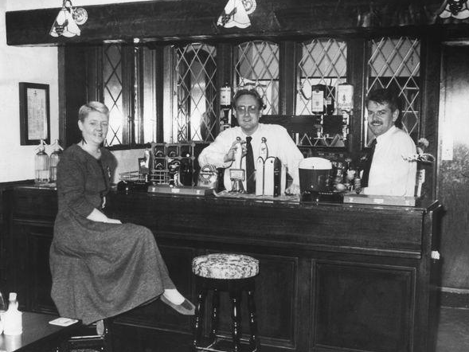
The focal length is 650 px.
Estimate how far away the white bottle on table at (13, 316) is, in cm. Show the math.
Edge pixels: (12, 292), (12, 336)
Actual size ≈ 20.8 cm
Size in pixels = 336 - 292 = 44 px
Distance from the camera = focal length * actual size / size in pixels = 650 * 20.8 / 44 = 307.3 cm
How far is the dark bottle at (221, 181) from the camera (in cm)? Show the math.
Edge pixels: (220, 167), (220, 191)
Actual size ≈ 17.6 cm
Size in pixels = 191 - 167 = 24 px
Distance from the camera = focal length * actual size / size in pixels = 650 * 17.6 / 24 = 476.7 cm
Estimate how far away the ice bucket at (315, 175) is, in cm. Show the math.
Edge pixels: (315, 156), (315, 192)
Actual size ≈ 22.9 cm
Size in pixels = 192 - 156 = 36 px
Distance from the camera = focal length * actual size / size in pixels = 650 * 22.9 / 36 = 413.5 cm
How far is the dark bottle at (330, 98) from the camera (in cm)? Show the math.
Edge pixels: (330, 86), (329, 115)
Actual size ≈ 30.0 cm
Size in pixels = sqrt((330 - 329)^2 + (115 - 86)^2) = 29 px
Distance from the camera = focal length * actual size / size in pixels = 650 * 30.0 / 29 = 672.4 cm
